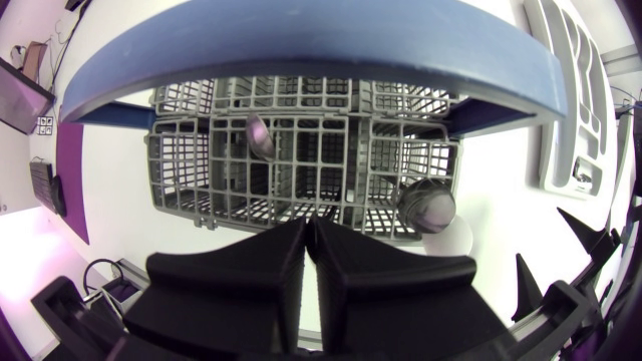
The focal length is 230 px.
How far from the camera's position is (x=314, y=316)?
26.8 centimetres

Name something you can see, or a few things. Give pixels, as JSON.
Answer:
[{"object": "basket", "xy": [201, 159]}, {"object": "spoon", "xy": [426, 205]}]

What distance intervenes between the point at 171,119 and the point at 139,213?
10.25 inches

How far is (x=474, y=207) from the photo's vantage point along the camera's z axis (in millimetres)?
234

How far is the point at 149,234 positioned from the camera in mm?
295

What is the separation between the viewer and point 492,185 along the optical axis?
0.229 meters

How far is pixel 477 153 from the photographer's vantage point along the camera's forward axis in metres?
0.230

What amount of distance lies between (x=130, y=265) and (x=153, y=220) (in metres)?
0.147

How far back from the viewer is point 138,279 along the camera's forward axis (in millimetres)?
279

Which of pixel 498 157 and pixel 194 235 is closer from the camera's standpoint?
pixel 498 157

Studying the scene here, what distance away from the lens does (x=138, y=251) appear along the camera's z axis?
0.996ft

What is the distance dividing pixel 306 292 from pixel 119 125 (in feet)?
0.912

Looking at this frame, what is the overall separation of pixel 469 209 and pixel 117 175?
21.85 inches

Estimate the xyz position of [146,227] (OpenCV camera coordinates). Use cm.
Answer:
(-27.4, 10.5, 29.5)

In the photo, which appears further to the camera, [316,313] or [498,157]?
[316,313]

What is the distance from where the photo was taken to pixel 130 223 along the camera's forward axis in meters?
0.301

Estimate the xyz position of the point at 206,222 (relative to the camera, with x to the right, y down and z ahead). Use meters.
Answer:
(-0.079, 0.044, 0.155)

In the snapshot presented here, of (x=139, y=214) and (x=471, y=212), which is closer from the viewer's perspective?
(x=471, y=212)
